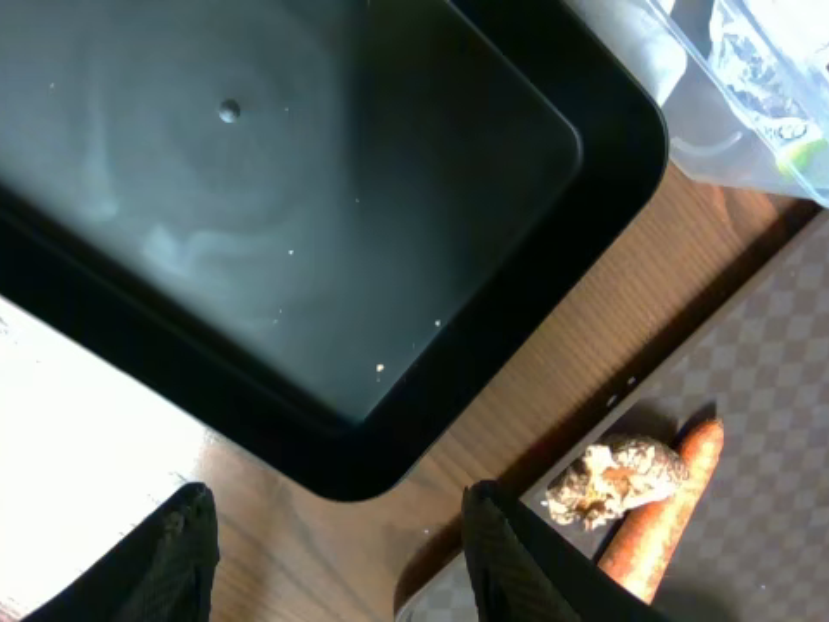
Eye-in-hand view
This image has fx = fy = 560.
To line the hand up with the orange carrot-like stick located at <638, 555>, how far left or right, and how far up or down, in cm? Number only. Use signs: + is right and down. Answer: (14.7, 15.5)
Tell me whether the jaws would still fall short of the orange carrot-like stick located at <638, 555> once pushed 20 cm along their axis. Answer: No
